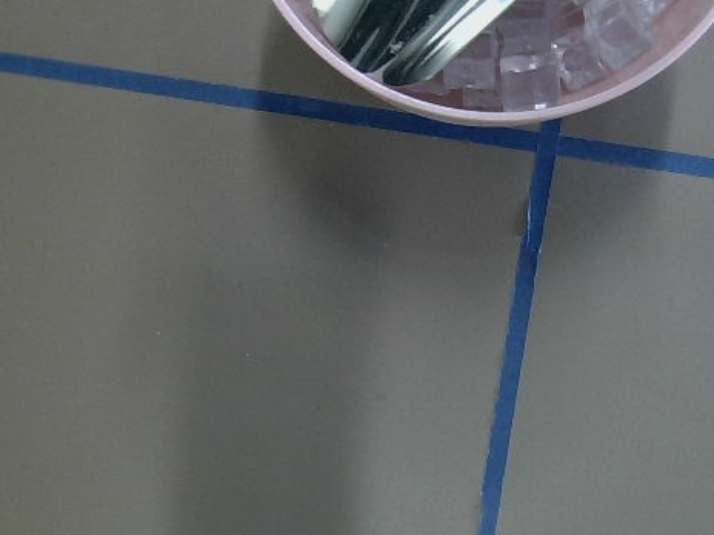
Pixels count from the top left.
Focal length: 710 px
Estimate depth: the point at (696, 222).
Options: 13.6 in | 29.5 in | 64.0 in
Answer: 13.6 in
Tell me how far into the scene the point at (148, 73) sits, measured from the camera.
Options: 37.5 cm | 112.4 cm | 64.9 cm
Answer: 37.5 cm
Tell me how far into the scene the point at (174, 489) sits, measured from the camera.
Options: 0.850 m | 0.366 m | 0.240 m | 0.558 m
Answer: 0.366 m
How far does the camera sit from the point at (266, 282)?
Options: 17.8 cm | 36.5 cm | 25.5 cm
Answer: 36.5 cm
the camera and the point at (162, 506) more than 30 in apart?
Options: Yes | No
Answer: No
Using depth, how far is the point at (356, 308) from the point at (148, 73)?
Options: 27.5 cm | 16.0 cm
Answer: 16.0 cm
